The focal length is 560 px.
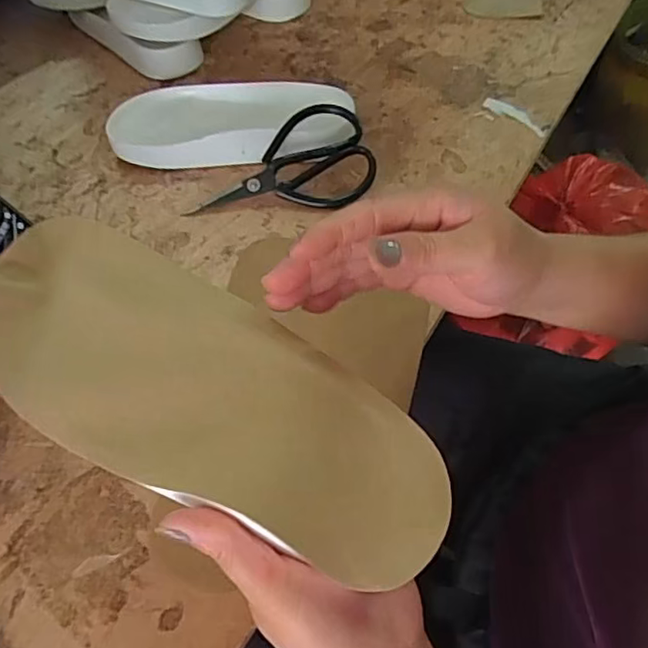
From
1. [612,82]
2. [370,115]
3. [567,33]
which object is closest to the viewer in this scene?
[370,115]

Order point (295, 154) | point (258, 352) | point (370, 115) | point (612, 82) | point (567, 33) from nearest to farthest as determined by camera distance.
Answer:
1. point (258, 352)
2. point (295, 154)
3. point (370, 115)
4. point (567, 33)
5. point (612, 82)

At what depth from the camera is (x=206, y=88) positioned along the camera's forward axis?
0.571m

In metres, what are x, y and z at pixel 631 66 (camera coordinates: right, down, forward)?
(0.761, -0.634, 1.418)

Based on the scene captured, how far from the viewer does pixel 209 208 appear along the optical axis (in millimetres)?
515

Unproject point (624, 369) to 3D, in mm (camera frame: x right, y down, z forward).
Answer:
(278, 43, 515)

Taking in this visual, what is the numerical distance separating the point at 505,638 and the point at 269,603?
0.226 meters

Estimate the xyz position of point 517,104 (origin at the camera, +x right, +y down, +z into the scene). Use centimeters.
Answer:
(19.5, -22.0, 57.6)

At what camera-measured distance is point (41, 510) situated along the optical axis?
1.213ft

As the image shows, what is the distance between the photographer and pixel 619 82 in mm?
1429

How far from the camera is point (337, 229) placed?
268 mm

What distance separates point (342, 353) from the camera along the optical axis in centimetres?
41.3

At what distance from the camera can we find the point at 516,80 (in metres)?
0.594

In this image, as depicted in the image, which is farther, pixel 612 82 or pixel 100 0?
pixel 612 82

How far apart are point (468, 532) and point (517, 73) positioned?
0.465 m

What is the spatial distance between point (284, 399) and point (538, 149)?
0.410 meters

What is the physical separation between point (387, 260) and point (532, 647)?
26.6 centimetres

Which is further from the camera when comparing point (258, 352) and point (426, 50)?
point (426, 50)

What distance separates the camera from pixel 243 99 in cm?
56.9

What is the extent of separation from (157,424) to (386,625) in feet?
0.447

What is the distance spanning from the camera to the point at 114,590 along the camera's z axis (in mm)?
339

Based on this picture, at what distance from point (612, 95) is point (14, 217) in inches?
58.29

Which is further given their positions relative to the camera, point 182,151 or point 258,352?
point 182,151
